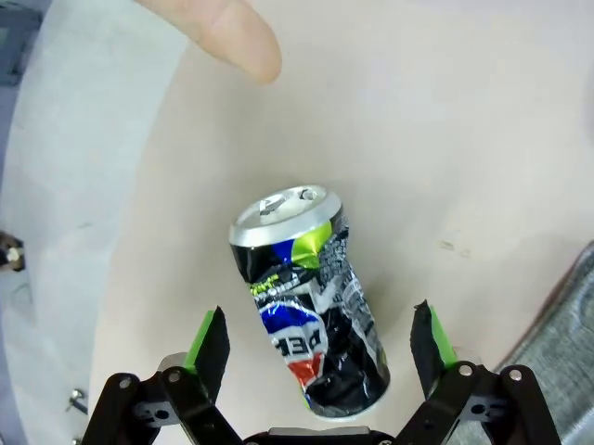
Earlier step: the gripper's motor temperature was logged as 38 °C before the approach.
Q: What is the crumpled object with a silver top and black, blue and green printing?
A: It is a crushed drink can.
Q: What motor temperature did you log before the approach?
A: 38 °C
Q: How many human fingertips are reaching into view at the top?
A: Just one
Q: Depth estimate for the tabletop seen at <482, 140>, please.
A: 15.4 cm
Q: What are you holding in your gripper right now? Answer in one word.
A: Nothing
